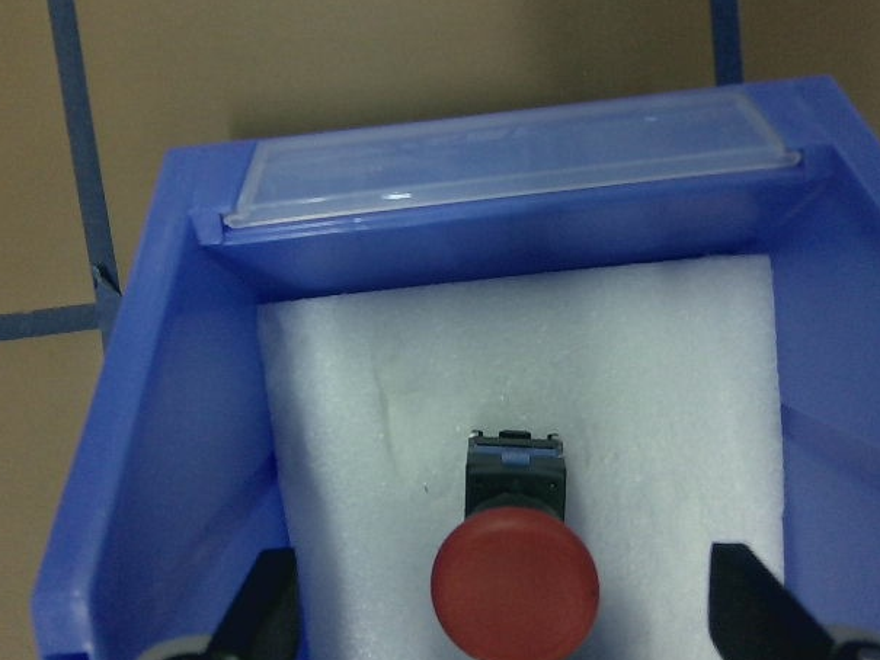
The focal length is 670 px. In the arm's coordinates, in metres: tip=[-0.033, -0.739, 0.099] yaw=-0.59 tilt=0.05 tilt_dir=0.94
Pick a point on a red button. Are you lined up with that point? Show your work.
Red button: pixel (515, 588)
Spot straight below the gripper: (498, 564)
Gap right in the picture ≈ 0.004 m
Gap up in the picture ≈ -0.002 m
Picture right, in the arm's axes = (cos(yaw), sin(yaw)) = (cos(-0.59), sin(-0.59)) = (0.831, -0.556)
Picture up, in the arm's axes = (-sin(yaw), cos(yaw)) = (0.556, 0.831)
Move = gap right × picture right + gap up × picture up = 0.004 × (0.831, -0.556) + (-0.002) × (0.556, 0.831) = (0.002, -0.004) m
Goal = tip + move = (-0.033, -0.739) + (0.002, -0.004) = (-0.031, -0.743) m
Distance to move = √(0.002² + (-0.004)²) = 0.004 m
Lined up (within 0.02 m)? 0.004 < 0.02, so yes
